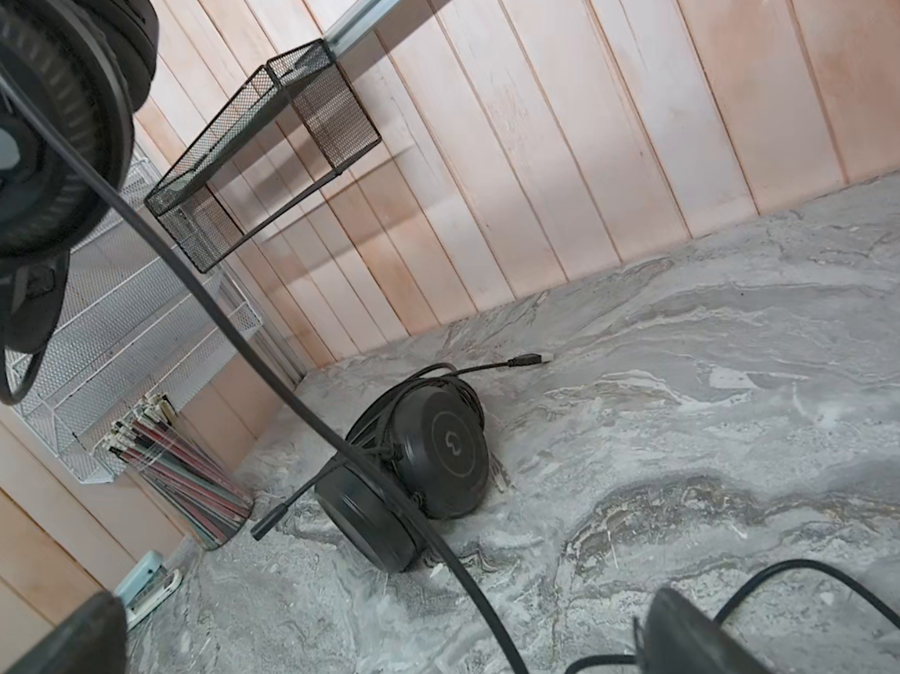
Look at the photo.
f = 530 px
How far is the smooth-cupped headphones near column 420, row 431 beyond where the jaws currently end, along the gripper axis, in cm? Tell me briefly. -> Looks like 26.5 cm.
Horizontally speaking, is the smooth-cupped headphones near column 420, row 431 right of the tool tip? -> yes
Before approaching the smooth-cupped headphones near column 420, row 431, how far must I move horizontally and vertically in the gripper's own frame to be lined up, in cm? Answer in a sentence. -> Move 3.4 cm to the right and 16.9 cm down.
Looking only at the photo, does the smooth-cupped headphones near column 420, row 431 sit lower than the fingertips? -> No.
